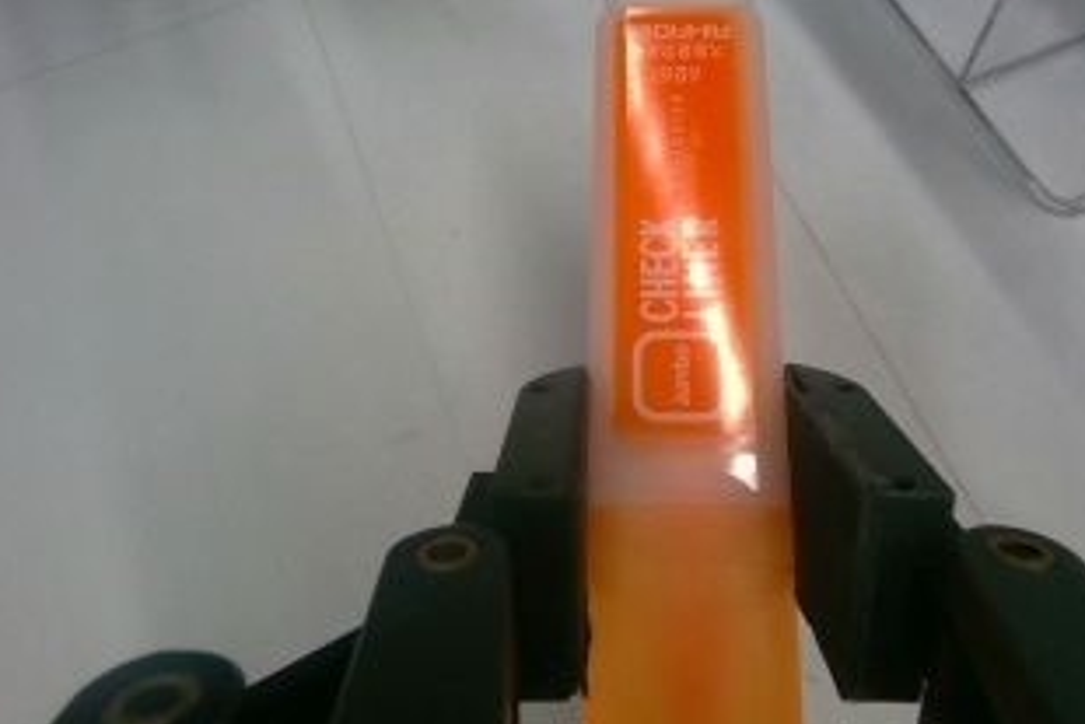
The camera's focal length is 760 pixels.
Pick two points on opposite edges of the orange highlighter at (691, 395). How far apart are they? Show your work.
Real size ≈ 2.0 cm
Opposite edges: (593, 395), (782, 395)
Apparent size = 782 − 593 = 189 px
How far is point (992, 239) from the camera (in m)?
0.17
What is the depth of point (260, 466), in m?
0.16
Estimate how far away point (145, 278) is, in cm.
18.3
